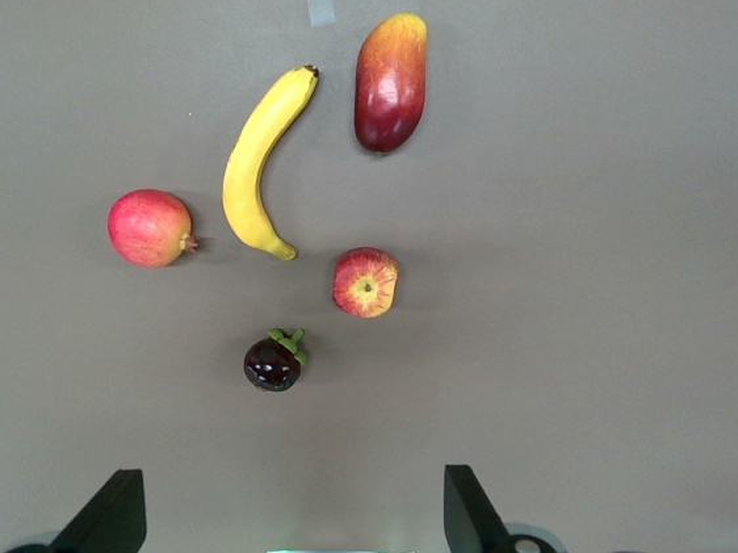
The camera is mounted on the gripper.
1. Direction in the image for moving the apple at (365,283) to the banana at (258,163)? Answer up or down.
Up
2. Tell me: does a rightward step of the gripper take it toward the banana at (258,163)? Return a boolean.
False
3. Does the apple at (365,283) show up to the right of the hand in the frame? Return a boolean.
True
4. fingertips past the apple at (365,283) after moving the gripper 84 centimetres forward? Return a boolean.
True
